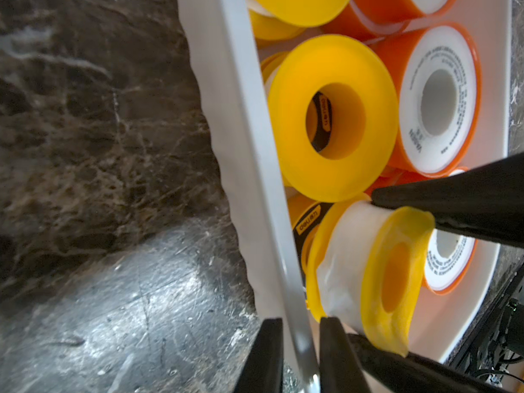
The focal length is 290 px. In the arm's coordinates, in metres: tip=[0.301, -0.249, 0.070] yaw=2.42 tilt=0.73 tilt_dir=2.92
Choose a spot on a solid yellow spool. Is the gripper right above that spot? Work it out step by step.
Solid yellow spool: pixel (333, 65)
Going straight down, the gripper lands at: (300, 331)
Gap right in the image ≈ 0.023 m
Gap up in the image ≈ 0.083 m
Image right, in the arm's axes = (cos(yaw), sin(yaw)) = (cos(2.42), sin(2.42)) = (-0.751, 0.661)
Image up, in the arm's axes = (-sin(yaw), cos(yaw)) = (-0.661, -0.751)
Move = gap right * image right + gap up * image up = 0.023 * (-0.751, 0.661) + 0.083 * (-0.661, -0.751) = (-0.072, -0.047) m
Target = tip + move = (0.301, -0.249) + (-0.072, -0.047) = (0.229, -0.296) m
Distance to move = sqrt((-0.072)^2 + (-0.047)^2) = 0.086 m
Lined up (within 0.02 m)? 0.086 >= 0.02, so no
